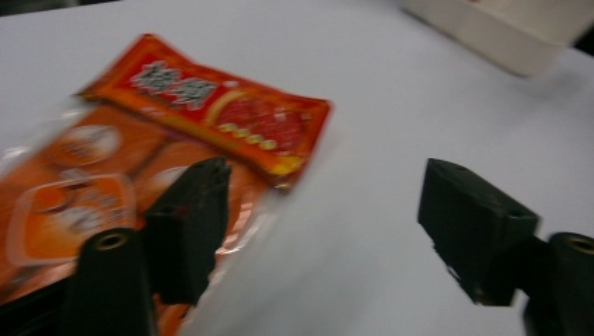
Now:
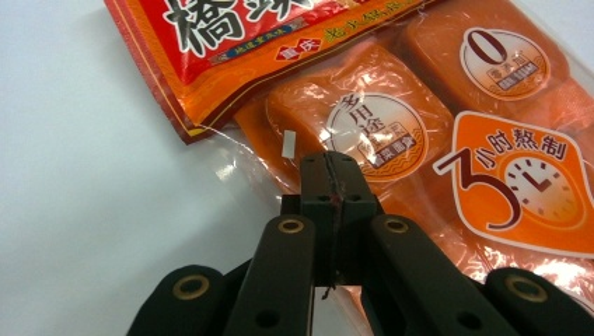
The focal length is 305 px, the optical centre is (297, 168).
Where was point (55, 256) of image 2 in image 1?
out of view
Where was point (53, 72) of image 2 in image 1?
out of view
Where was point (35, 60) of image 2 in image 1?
out of view
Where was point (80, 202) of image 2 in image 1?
out of view
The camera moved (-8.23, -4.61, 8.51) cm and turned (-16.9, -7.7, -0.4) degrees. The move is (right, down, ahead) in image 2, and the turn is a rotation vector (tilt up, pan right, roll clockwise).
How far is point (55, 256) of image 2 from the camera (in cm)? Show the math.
Match in image 1: out of view, so can't triangulate
Estimated depth ≈ 10.4 cm
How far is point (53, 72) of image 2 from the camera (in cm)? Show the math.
Match in image 1: out of view, so can't triangulate
Estimated depth ≈ 13.2 cm
